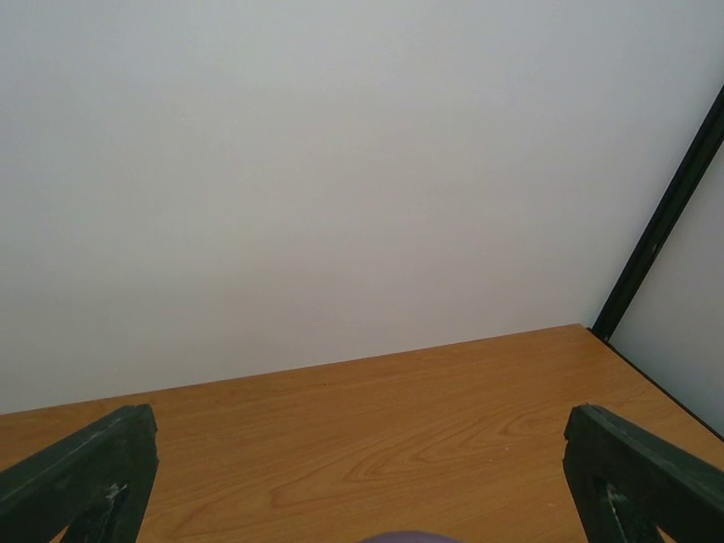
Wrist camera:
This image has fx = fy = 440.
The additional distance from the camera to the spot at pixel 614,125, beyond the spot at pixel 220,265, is 10.5 cm.
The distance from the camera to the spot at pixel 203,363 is 61.0 cm.
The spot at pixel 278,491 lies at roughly 50.8 cm from the camera.
